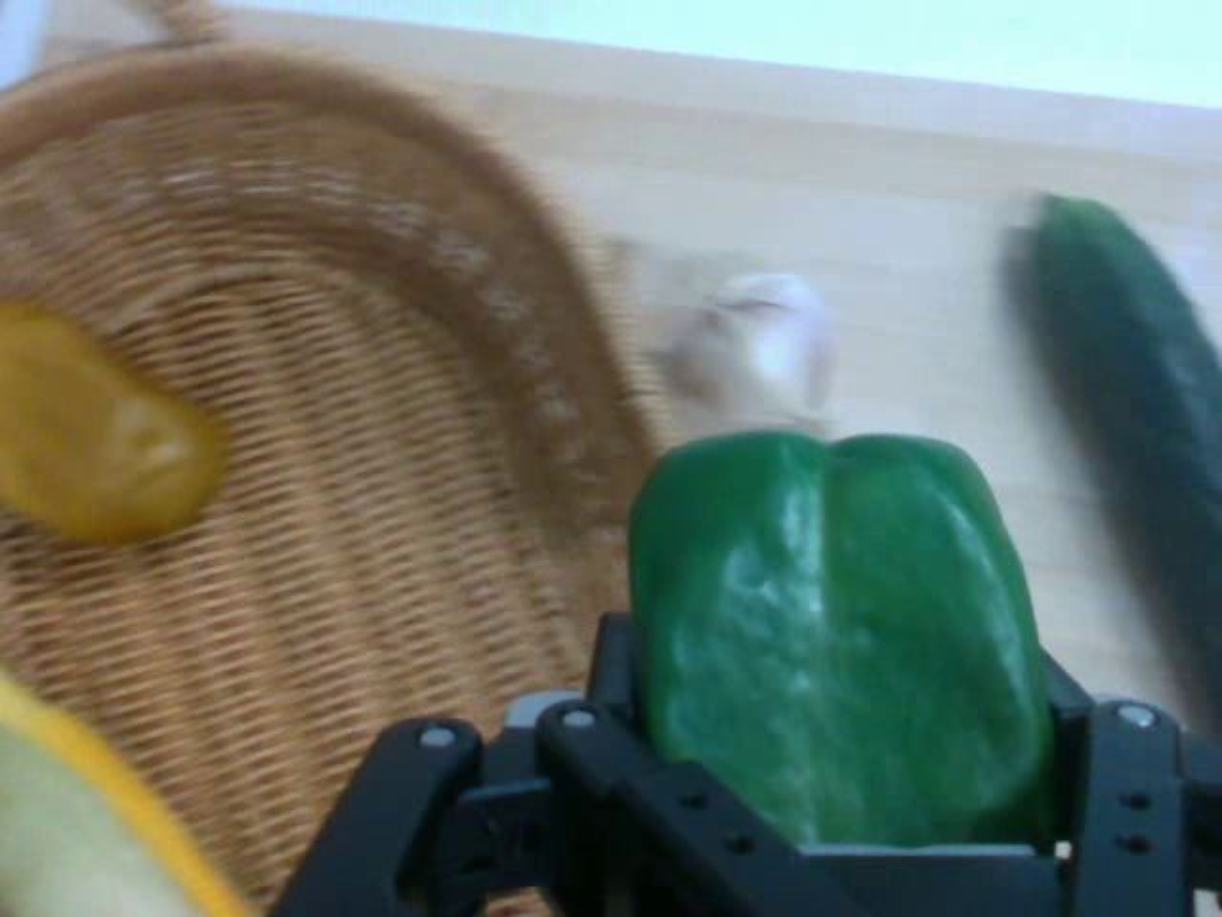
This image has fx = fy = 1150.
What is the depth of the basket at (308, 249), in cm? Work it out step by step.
Real size ≈ 22.7 cm
Opposite edges: (21, 677), (509, 158)
Size in the image = √((509 - 21)² + (677 - 158)²) = 712 px
Distance from the camera = focal length · real size / size in the image = 1150 · 22.7 / 712 = 36.7 cm
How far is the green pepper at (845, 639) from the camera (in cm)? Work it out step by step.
Real size ≈ 4.7 cm
Opposite edges: (640, 639), (1035, 639)
Size in the image = 1035 - 640 = 395 px
Distance from the camera = focal length · real size / size in the image = 1150 · 4.7 / 395 = 13.7 cm
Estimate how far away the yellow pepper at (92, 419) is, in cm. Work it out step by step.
Real size ≈ 5.1 cm
Opposite edges: (27, 515), (128, 367)
Size in the image = √((128 - 27)² + (515 - 367)²) = 179 px
Distance from the camera = focal length · real size / size in the image = 1150 · 5.1 / 179 = 32.8 cm
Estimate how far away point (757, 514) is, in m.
0.14
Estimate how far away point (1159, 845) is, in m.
0.10
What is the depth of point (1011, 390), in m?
0.38
